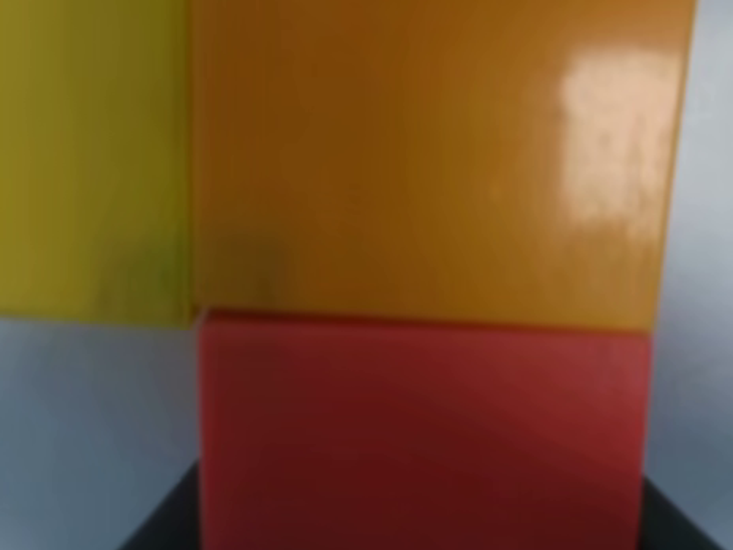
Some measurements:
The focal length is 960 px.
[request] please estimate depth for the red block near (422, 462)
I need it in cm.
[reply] roughly 7.8 centimeters
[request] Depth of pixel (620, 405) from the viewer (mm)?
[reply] roughly 77 millimeters
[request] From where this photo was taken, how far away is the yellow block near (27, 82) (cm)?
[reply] roughly 7.8 centimeters
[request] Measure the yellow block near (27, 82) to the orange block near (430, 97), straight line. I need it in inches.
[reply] roughly 1.3 inches
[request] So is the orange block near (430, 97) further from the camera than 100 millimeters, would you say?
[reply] no
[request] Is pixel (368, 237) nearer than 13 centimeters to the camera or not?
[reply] yes
